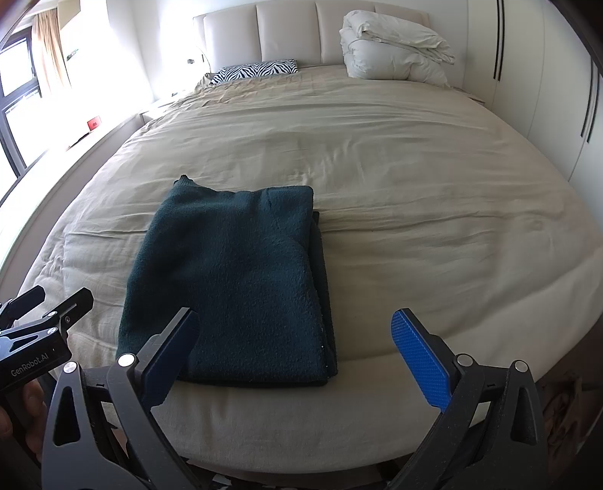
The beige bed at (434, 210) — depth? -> Approximately 36.3 centimetres
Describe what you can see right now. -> I see a dark teal folded fabric item lying on a large bed with beige bedding, with a patterned pillow and bunched-up white bedding near the headboard, a window on the left, white cabinets on the right, and gripper jaws in the foreground.
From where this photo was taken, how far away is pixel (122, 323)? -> Approximately 20.5 centimetres
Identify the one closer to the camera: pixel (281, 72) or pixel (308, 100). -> Pixel (308, 100)
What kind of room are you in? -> A bedroom.
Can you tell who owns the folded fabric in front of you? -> No, I can't tell who owns it just from looking at the picture.
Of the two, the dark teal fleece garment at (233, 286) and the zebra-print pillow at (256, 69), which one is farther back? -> The zebra-print pillow
